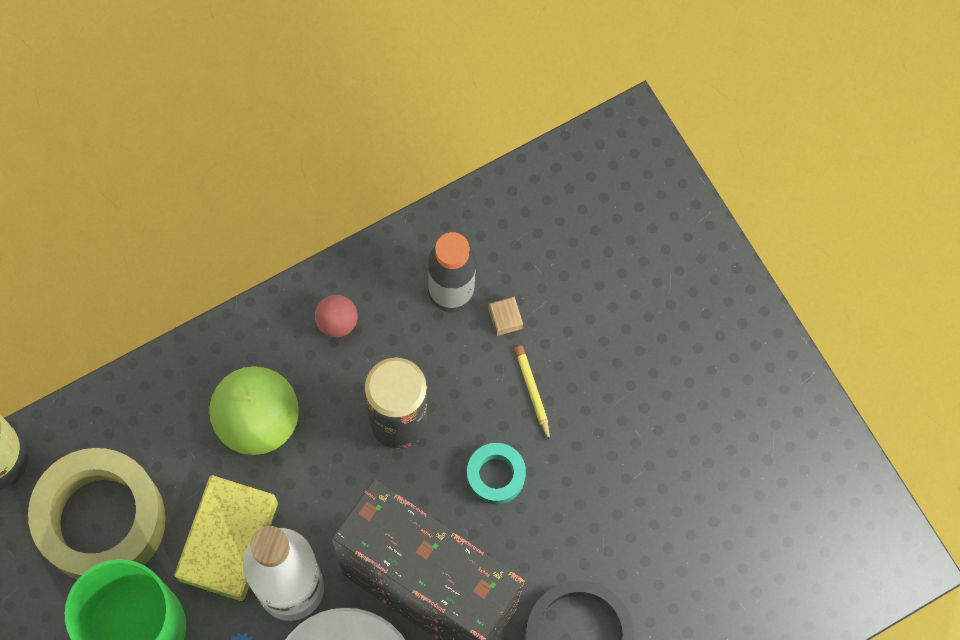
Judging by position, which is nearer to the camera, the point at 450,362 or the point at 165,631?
the point at 165,631

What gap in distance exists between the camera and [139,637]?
1668 millimetres

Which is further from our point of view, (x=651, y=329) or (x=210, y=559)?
(x=651, y=329)

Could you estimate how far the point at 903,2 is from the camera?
2588mm

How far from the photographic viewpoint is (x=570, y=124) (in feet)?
5.98

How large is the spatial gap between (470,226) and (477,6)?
853 millimetres

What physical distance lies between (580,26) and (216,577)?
1.17 meters

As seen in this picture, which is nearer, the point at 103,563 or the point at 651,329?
the point at 103,563

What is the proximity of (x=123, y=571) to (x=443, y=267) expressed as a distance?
0.39 m

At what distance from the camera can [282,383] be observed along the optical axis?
1681mm

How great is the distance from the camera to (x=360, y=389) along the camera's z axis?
1741 mm

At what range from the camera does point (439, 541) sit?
1.51m

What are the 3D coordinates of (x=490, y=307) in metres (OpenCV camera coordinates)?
(0.010, -0.012, 1.749)

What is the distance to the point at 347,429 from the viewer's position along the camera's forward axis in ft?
5.68

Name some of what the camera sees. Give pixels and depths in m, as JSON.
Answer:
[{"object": "bottle", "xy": [451, 273], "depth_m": 1.668}, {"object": "ball", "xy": [336, 316], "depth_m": 1.720}]

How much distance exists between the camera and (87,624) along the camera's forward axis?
5.429 ft

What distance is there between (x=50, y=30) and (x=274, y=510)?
1100 mm

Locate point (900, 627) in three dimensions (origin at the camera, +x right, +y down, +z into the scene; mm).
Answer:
(529, 387, 2342)
